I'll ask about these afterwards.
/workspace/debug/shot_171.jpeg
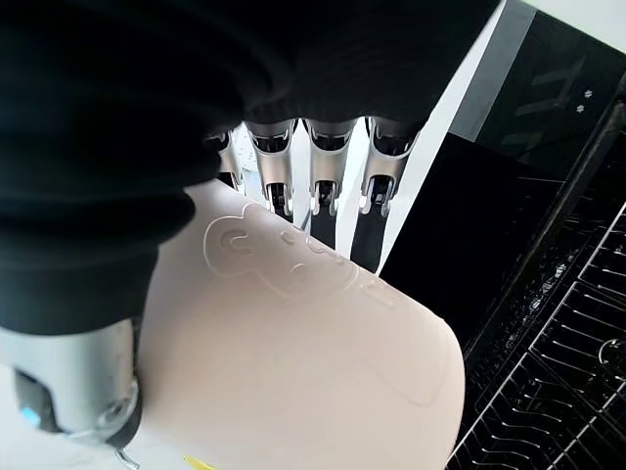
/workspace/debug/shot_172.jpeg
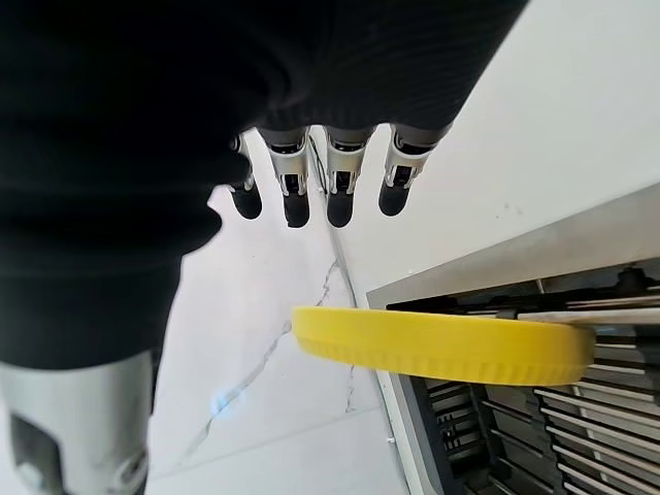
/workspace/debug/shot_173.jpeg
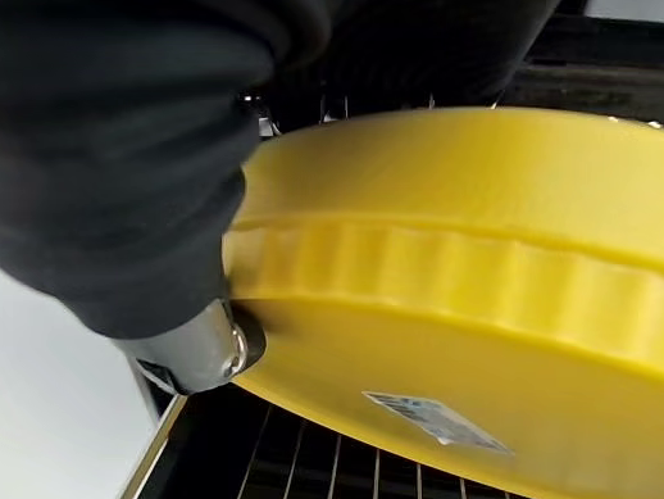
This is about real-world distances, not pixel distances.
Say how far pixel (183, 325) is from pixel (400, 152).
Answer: 5.8 centimetres or so.
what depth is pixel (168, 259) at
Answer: That's 6.6 centimetres.
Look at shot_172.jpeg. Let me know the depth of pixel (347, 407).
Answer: The depth is 51.4 centimetres.
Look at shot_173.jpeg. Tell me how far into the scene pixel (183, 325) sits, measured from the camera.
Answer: I'd estimate 8.0 centimetres.
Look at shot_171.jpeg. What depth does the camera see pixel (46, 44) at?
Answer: Maybe 3.7 centimetres.
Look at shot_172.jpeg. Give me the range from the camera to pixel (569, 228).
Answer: I'd estimate 13.8 centimetres.
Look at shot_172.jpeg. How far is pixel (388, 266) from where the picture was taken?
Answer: It's about 37.0 centimetres away.
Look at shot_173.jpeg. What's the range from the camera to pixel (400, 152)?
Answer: 9.0 centimetres, roughly.
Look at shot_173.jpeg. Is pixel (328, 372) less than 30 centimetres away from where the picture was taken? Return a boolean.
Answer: True
